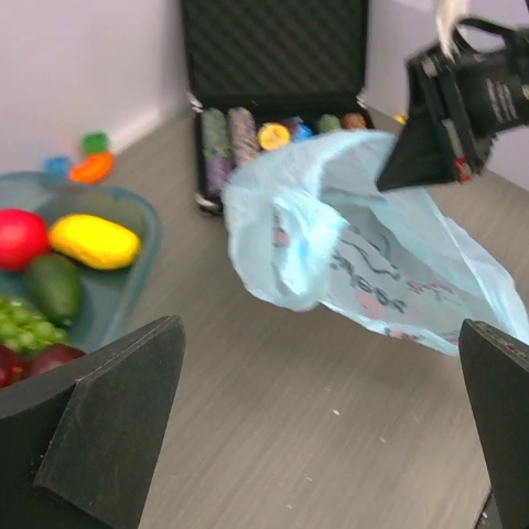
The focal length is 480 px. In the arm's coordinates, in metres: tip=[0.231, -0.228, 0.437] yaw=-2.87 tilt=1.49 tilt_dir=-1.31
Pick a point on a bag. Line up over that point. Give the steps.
Bag: pixel (378, 269)
Going straight down, the gripper lands at: (282, 520)
Error right in the image ≈ 0.077 m
Error up in the image ≈ 0.186 m
Image right, in the arm's axes = (cos(yaw), sin(yaw)) = (cos(-2.87), sin(-2.87)) = (-0.963, -0.268)
Image up, in the arm's axes = (-sin(yaw), cos(yaw)) = (0.268, -0.963)
Move = error right · image right + error up · image up = 0.077 · (-0.963, -0.268) + 0.186 · (0.268, -0.963) = (-0.024, -0.200) m
New position = tip + move = (0.231, -0.228) + (-0.024, -0.200) = (0.207, -0.428) m
Distance to move = √((-0.024)² + (-0.200)²) = 0.201 m
Already lined up (within 0.02 m)? 0.201 ≥ 0.02, so no
